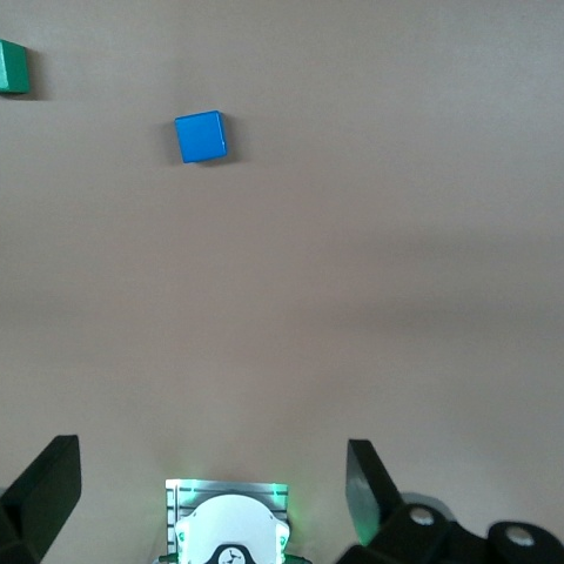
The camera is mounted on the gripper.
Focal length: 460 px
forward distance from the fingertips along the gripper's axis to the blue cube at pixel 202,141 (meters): 0.37
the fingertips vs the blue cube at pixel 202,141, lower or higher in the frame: lower
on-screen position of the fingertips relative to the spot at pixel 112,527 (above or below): above
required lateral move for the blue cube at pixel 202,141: left
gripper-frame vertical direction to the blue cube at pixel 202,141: up
